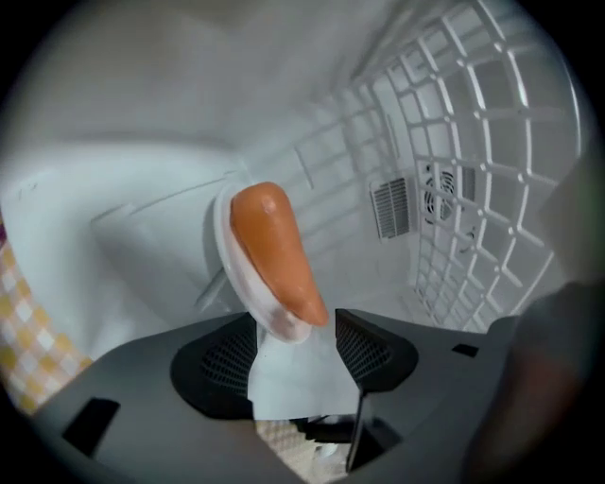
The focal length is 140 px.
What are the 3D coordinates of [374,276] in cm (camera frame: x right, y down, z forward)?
(12.9, 6.1, 22.7)

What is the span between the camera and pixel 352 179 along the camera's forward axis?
150mm

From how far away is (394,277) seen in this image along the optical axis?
0.742 ft

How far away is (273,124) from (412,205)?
19.4 cm

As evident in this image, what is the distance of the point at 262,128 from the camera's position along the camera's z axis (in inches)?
4.75

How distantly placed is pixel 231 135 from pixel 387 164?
17.1cm

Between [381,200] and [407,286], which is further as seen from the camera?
[407,286]

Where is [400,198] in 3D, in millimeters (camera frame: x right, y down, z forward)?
(128, -54, 157)

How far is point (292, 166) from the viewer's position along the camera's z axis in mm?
146

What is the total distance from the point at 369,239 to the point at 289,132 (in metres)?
0.167

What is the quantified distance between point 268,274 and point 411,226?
0.203 meters

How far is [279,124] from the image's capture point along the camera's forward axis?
120 mm

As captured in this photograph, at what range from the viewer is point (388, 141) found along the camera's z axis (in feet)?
0.406

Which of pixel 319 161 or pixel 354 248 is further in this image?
pixel 354 248

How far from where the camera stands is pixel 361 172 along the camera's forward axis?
145mm

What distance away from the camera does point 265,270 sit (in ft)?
0.338
